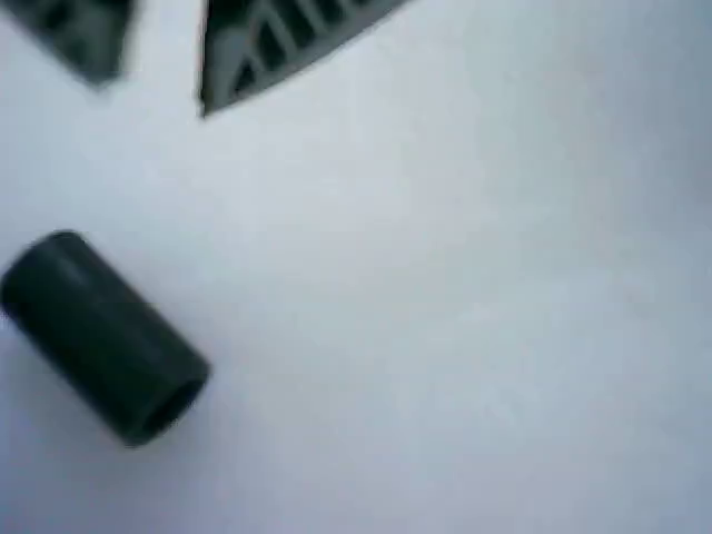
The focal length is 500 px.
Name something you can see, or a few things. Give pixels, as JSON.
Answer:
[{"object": "black sleeve", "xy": [107, 333]}]

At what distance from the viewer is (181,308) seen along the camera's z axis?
207mm
